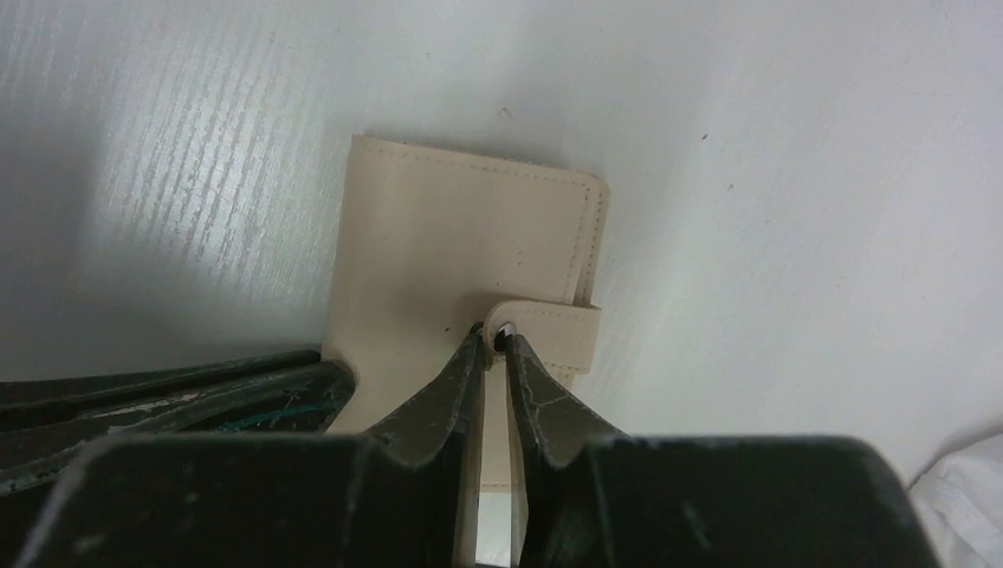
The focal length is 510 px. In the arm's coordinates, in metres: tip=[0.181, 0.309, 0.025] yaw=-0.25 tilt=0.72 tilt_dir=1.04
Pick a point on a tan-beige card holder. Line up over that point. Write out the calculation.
Tan-beige card holder: pixel (471, 230)
Going straight down, the gripper lands at: (491, 340)
Gap right in the picture ≈ -0.004 m
Gap up in the picture ≈ 0.032 m
Picture right, in the arm's axes = (cos(yaw), sin(yaw)) = (cos(-0.25), sin(-0.25)) = (0.969, -0.247)
Picture up, in the arm's axes = (-sin(yaw), cos(yaw)) = (0.247, 0.969)
Move = gap right × picture right + gap up × picture up = -0.004 × (0.969, -0.247) + 0.032 × (0.247, 0.969) = (0.004, 0.032) m
Goal = tip + move = (0.181, 0.309) + (0.004, 0.032) = (0.185, 0.341) m
Distance to move = √(0.004² + 0.032²) = 0.032 m
Lined up before the move (within 0.02 m)? 0.032 ≥ 0.02, so no
